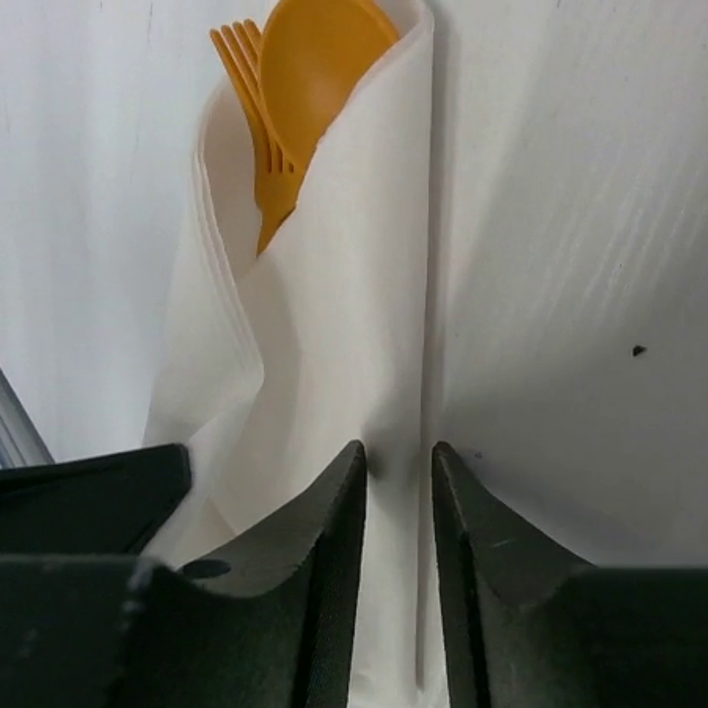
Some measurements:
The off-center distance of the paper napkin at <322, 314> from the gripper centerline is 2 centimeters left.
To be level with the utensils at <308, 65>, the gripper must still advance 6 centimeters.
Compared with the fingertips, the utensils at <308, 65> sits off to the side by 2 centimeters left.
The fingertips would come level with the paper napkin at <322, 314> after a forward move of 3 centimeters.
